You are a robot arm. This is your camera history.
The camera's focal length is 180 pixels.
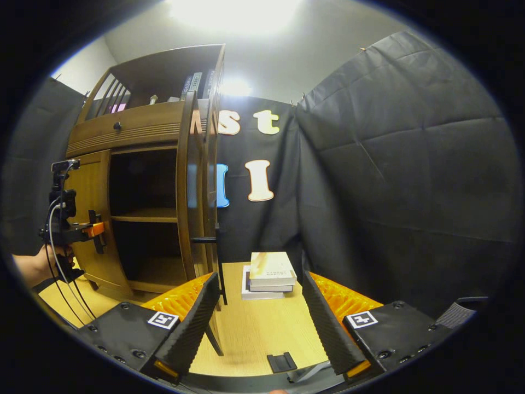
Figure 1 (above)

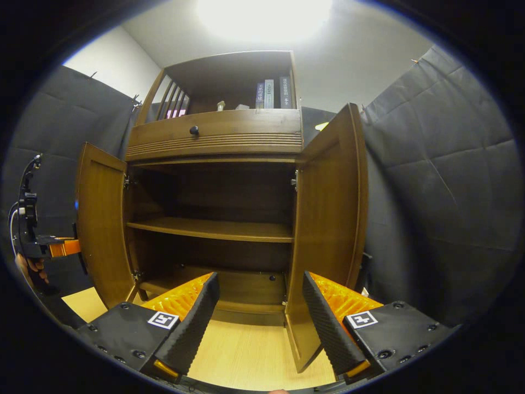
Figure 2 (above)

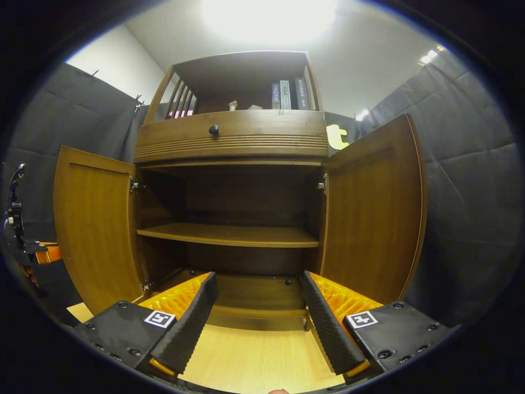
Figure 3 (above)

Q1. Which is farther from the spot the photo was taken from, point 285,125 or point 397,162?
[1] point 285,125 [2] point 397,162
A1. 1

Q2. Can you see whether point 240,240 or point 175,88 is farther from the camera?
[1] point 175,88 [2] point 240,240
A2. 1

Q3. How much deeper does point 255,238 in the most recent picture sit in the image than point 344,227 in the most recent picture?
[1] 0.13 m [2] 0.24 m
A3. 1

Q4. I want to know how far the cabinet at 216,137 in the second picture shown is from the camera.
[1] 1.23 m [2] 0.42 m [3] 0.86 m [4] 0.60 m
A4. 2

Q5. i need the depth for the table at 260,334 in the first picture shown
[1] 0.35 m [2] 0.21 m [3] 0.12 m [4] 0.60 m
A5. 1

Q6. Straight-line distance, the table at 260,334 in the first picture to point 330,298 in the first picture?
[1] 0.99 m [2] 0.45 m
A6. 2

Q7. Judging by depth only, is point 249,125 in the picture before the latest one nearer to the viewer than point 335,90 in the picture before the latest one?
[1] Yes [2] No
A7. 1

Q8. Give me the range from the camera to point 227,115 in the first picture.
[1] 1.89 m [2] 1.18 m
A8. 2

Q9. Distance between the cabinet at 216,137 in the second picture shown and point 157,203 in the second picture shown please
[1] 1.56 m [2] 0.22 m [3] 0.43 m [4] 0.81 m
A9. 3

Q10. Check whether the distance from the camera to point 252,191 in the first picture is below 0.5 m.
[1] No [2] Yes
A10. 1

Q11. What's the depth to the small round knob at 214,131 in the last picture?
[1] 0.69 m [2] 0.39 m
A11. 2

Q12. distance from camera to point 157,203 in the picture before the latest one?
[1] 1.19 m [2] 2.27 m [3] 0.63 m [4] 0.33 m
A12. 3

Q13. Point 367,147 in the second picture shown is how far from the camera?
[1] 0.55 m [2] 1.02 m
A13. 2

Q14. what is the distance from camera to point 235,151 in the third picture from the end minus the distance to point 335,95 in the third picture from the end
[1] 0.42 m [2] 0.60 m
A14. 1

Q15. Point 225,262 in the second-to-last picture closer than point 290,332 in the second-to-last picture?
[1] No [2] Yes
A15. 1

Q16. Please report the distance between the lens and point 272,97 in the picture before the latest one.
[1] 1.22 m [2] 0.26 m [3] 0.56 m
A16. 3

